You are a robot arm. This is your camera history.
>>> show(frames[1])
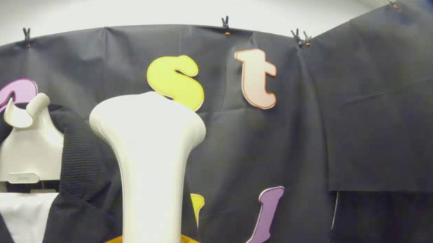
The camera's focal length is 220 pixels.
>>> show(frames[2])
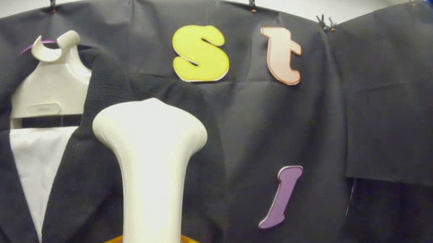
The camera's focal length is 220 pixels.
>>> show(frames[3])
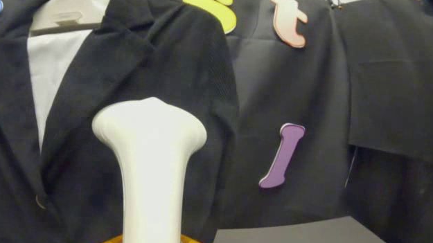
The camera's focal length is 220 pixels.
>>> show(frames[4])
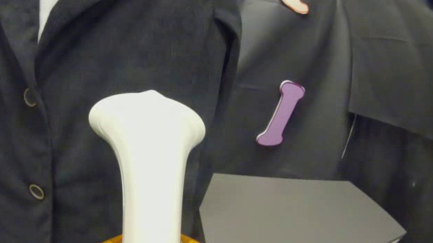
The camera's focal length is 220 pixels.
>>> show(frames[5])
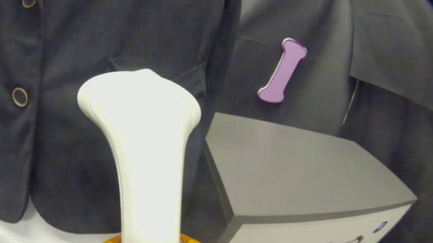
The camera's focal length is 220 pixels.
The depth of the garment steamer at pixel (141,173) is 112 mm.
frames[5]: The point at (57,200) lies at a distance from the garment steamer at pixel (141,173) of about 183 mm.
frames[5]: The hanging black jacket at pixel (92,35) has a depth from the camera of 174 mm.
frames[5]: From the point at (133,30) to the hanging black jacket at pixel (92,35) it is 40 mm.
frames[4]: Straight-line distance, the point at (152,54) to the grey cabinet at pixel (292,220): 368 mm.
